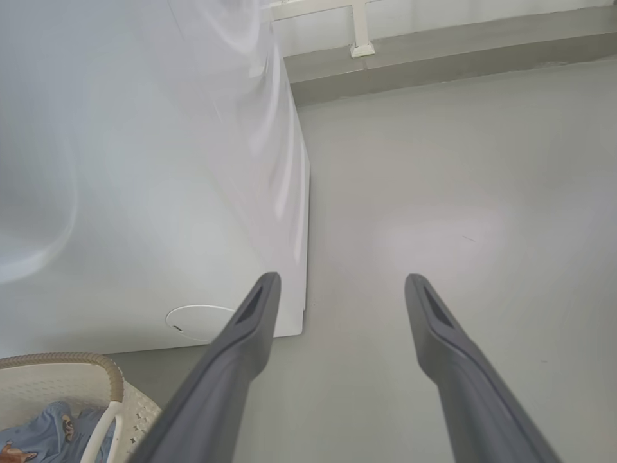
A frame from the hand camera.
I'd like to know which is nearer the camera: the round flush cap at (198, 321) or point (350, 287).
The round flush cap at (198, 321).
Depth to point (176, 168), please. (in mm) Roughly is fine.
247 mm.
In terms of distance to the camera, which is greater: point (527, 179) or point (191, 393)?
Point (527, 179).
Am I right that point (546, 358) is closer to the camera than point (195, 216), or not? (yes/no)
No.
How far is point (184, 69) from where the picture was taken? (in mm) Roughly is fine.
226 mm.
